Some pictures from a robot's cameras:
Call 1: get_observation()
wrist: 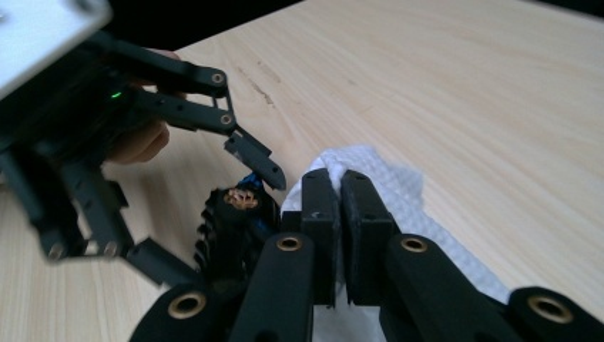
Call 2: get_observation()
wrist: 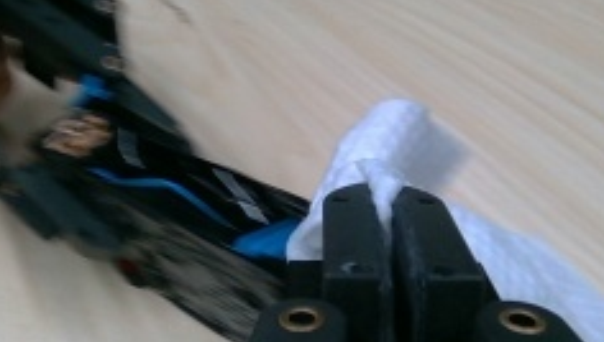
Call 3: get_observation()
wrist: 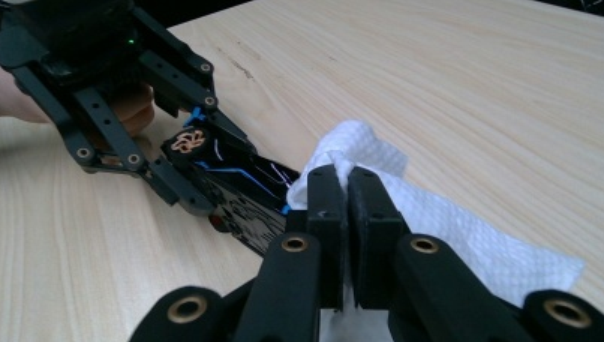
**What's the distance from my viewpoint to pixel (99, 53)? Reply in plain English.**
17 cm.

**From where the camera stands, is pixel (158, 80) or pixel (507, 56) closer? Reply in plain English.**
Pixel (158, 80) is closer to the camera.

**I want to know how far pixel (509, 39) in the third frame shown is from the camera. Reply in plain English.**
Pixel (509, 39) in the third frame shown sits about 31 cm away.

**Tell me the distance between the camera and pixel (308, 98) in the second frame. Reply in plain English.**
Pixel (308, 98) in the second frame sits about 27 cm away.

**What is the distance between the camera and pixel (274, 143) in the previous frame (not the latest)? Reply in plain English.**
The depth is 25 cm.

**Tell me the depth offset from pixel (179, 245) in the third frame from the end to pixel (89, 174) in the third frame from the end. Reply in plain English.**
-7 cm.

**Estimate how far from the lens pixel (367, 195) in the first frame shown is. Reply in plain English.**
The camera is 8 cm from pixel (367, 195) in the first frame shown.

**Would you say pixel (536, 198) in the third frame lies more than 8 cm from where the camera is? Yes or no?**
yes

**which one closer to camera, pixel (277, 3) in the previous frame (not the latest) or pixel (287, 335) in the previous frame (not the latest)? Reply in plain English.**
Looks like pixel (287, 335) in the previous frame (not the latest).

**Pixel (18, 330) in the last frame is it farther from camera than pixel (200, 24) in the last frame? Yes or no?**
no

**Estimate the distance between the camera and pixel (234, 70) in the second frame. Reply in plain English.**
Close to 29 cm.

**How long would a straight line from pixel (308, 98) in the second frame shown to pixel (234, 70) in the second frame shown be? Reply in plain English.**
Around 5 cm, point to point.

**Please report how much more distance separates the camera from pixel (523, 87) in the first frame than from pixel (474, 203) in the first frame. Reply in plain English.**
About 6 cm further away.

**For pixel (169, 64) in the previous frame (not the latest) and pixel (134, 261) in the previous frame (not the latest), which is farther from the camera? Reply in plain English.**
I think pixel (169, 64) in the previous frame (not the latest).

